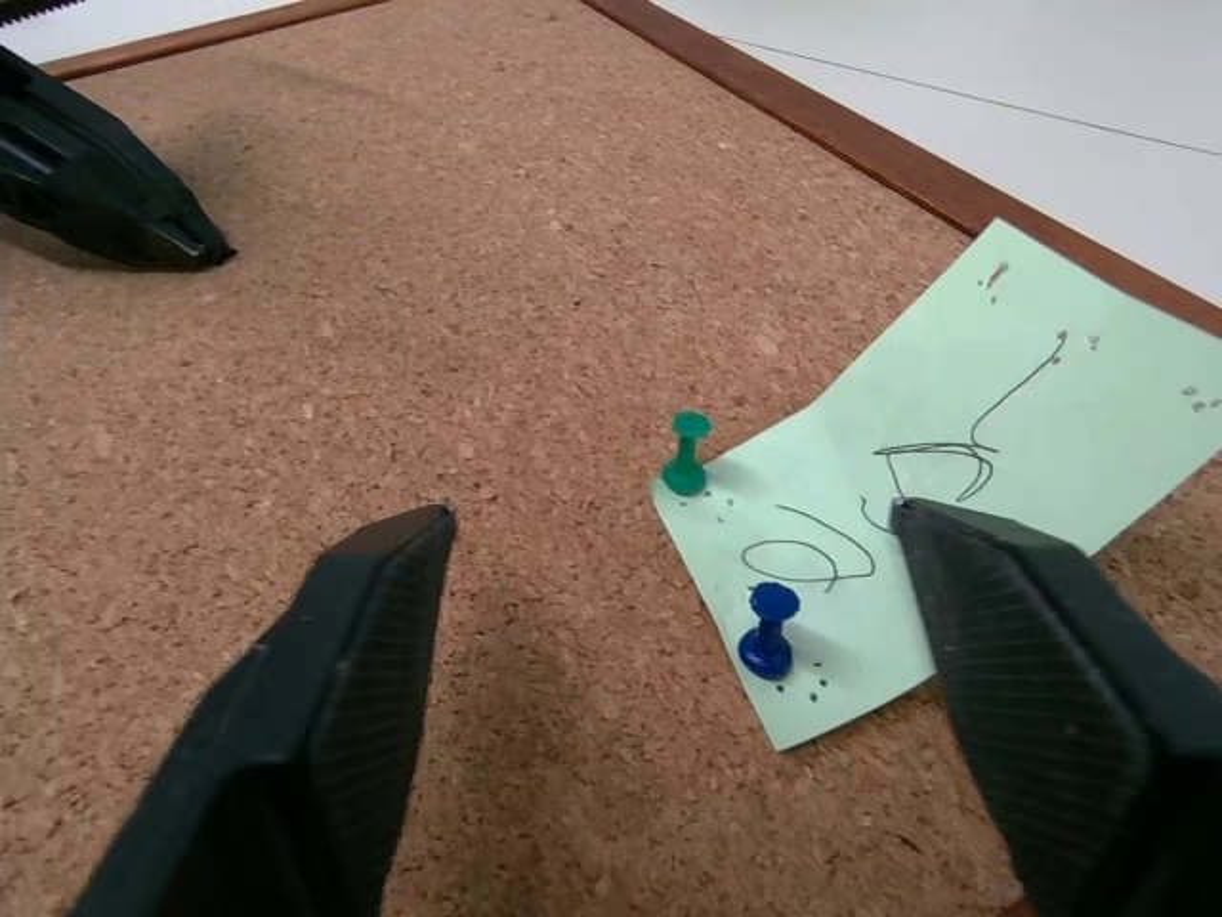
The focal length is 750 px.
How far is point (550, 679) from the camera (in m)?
0.109
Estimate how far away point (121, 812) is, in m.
0.100
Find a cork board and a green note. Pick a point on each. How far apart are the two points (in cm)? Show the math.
Cork board: pixel (384, 344), depth ≈ 16.1 cm
Green note: pixel (993, 409), depth ≈ 11.7 cm
Offset across the image ≈ 10.9 cm
Depth offset = 16.1 − 11.7 = 4.4 cm
Straight-line distance = √(offset across the image² + depth offset²) = √(10.9² + 4.4²) = 11.8 cm
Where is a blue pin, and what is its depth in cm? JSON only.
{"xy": [768, 627], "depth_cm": 10.2}
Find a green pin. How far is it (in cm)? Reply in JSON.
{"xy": [686, 453], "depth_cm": 12.6}
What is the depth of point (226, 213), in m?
0.203
